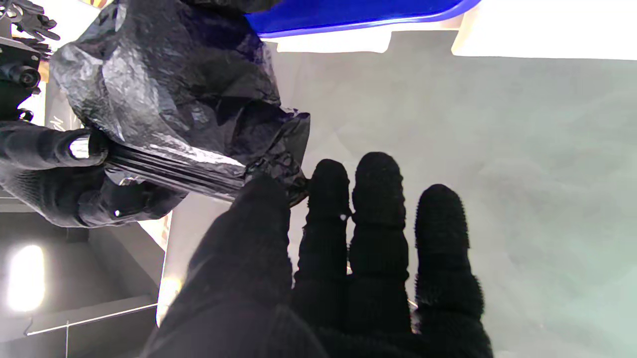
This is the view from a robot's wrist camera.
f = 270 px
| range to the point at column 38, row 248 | 3.748m |
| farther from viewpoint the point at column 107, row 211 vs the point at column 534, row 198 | the point at column 534, row 198 |
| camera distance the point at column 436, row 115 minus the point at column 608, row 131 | 0.138m |
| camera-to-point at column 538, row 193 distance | 0.388m |
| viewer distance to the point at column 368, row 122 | 0.562m |
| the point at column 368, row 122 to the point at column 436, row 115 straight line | 0.131m |
